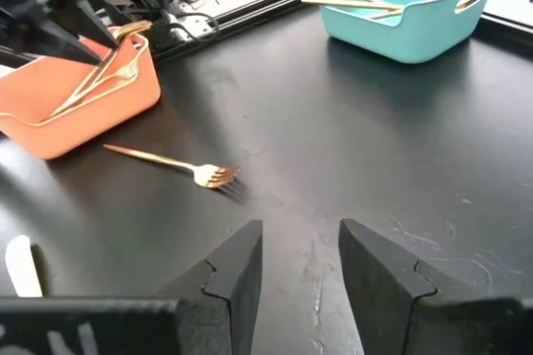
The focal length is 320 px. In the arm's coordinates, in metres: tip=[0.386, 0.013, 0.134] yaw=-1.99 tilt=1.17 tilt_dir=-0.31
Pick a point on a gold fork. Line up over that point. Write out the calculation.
Gold fork: pixel (213, 177)
Going straight down, the gripper lands: below the picture
Offset right in the picture ≈ -0.099 m
Offset up in the picture ≈ 0.169 m
Picture right, in the arm's axes = (cos(yaw), sin(yaw)) = (cos(-1.99), sin(-1.99)) = (-0.407, -0.913)
Picture up, in the arm's axes = (-sin(yaw), cos(yaw)) = (0.913, -0.407)
Move = offset right × picture right + offset up × picture up = -0.099 × (-0.407, -0.913) + 0.169 × (0.913, -0.407) = (0.195, 0.022) m
Target = tip + move = (0.386, 0.013) + (0.195, 0.022) = (0.581, 0.035) m
Length of the move = √(0.195² + 0.022²) = 0.196 m
Lined up already (within 0.02 m)? 0.196 ≥ 0.02, so no
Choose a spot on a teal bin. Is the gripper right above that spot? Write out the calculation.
Teal bin: pixel (414, 35)
Going straight down, the gripper lands: below the picture
Offset right in the picture ≈ 0.135 m
Offset up in the picture ≈ 0.306 m
Picture right, in the arm's axes = (cos(yaw), sin(yaw)) = (cos(-1.99), sin(-1.99)) = (-0.407, -0.913)
Picture up, in the arm's axes = (-sin(yaw), cos(yaw)) = (0.913, -0.407)
Move = offset right × picture right + offset up × picture up = 0.135 × (-0.407, -0.913) + 0.306 × (0.913, -0.407) = (0.224, -0.248) m
Target = tip + move = (0.386, 0.013) + (0.224, -0.248) = (0.610, -0.235) m
Length of the move = √(0.224² + (-0.248)²) = 0.334 m
Lined up (within 0.02 m)? 0.334 ≥ 0.02, so no
